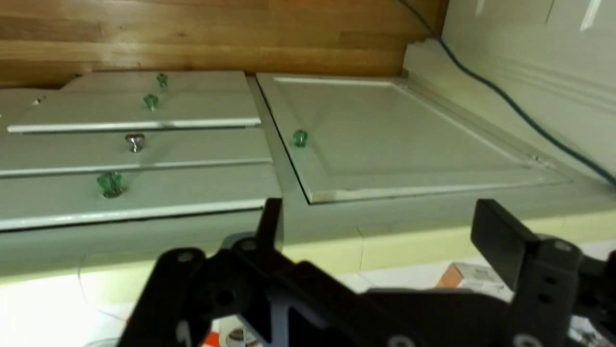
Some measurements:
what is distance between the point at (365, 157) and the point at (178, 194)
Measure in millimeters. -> 340
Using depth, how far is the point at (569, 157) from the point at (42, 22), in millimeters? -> 1346
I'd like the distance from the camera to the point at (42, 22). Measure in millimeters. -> 969
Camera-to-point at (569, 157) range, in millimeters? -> 729
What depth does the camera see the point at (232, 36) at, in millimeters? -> 1113
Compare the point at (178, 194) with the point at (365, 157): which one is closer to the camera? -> point at (178, 194)
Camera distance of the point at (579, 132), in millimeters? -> 734
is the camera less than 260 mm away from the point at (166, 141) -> No.
